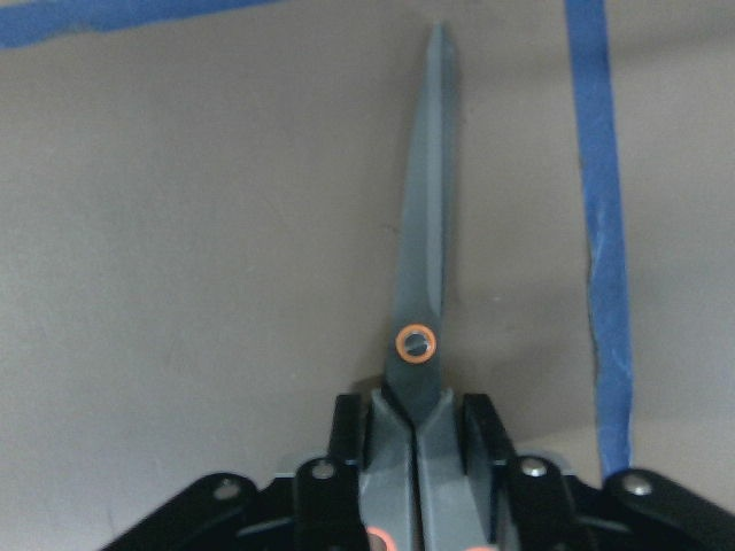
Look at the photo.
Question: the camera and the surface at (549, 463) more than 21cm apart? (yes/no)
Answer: No.

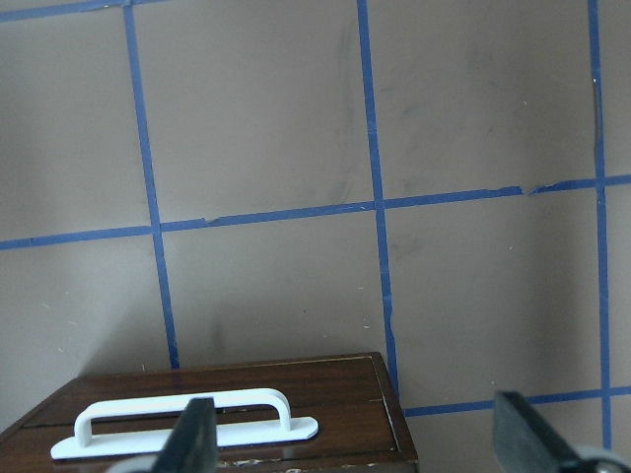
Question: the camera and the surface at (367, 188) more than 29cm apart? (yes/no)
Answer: Yes.

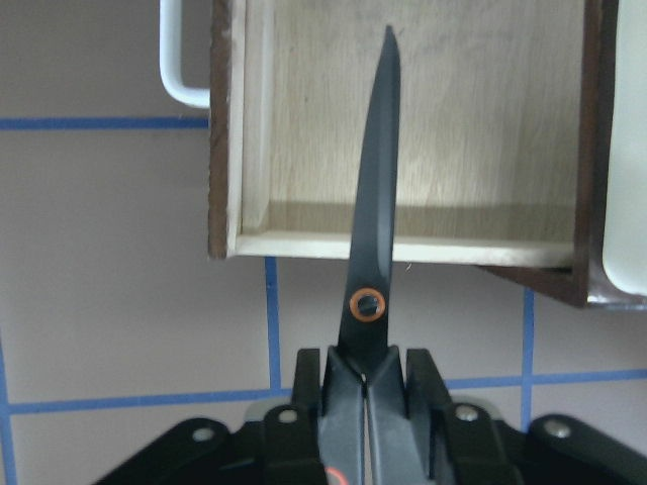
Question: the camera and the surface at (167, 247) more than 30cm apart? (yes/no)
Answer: Yes.

